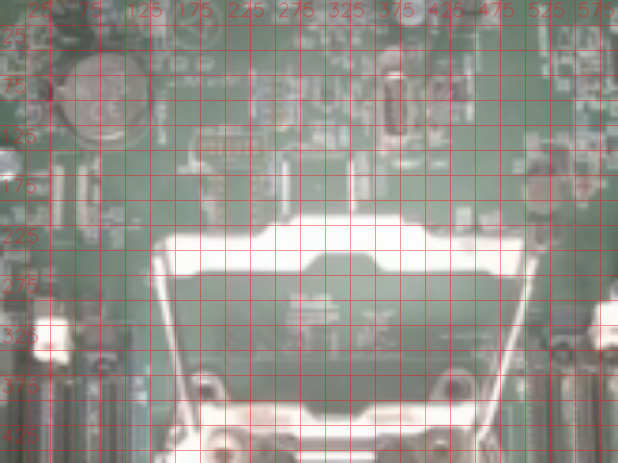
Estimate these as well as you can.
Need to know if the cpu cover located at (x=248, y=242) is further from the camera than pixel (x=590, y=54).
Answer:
No.
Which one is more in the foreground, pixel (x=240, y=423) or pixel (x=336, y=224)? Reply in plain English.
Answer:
Pixel (x=336, y=224), by the look of it.
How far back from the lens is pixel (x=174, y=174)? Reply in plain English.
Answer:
0.187 metres, roughly.
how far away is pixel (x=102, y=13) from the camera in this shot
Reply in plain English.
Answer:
It's 0.191 metres away.
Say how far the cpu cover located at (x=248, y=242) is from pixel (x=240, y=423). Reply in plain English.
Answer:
Approximately 0.057 metres.
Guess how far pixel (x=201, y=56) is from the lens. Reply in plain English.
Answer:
0.190 metres.
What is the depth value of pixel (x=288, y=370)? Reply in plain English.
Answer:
It's roughly 0.182 metres from the lens.
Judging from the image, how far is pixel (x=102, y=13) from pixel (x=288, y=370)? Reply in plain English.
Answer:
About 0.094 metres, straight-line.
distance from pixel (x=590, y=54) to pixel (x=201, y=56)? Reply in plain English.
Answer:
The distance is about 0.090 metres.
